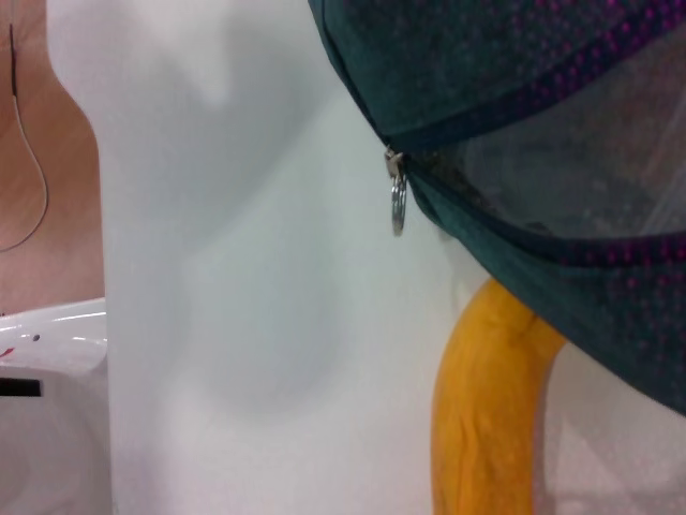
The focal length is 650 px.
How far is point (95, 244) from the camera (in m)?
1.21
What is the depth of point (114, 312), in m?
0.28
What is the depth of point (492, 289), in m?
0.26
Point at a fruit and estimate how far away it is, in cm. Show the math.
Location: (489, 418)
Edge pixels: (435, 391), (538, 411)
Span in pixels = √((538 - 435)² + (411 - 391)²) = 105 px
Actual span ≈ 3.9 cm
Depth = focal length × actual span / span in pixels = 650 × 3.9 / 105 = 24.1 cm
